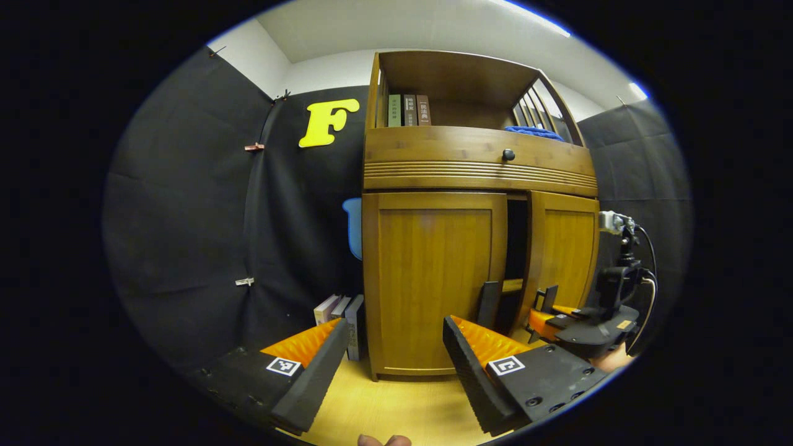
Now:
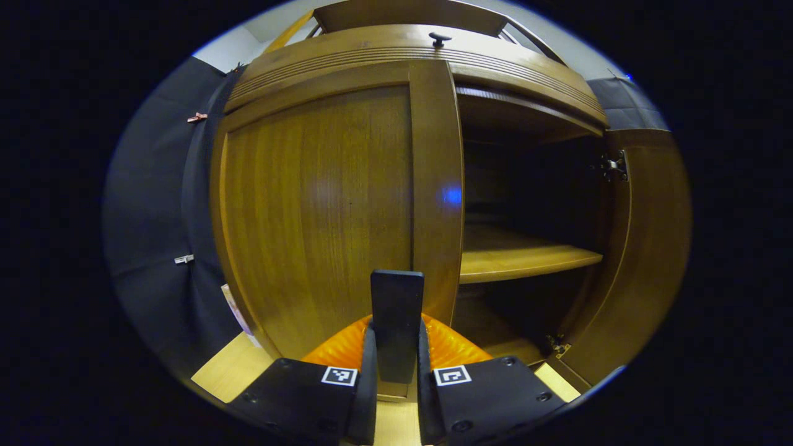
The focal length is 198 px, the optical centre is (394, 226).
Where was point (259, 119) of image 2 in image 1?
[407, 208]
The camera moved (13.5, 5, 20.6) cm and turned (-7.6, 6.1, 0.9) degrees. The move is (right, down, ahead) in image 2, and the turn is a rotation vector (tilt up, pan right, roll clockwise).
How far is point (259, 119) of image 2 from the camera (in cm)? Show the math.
Same point in image 1: (407, 208)
Lens distortion: too large to triangulate
Depth by eye: about 15.1 cm
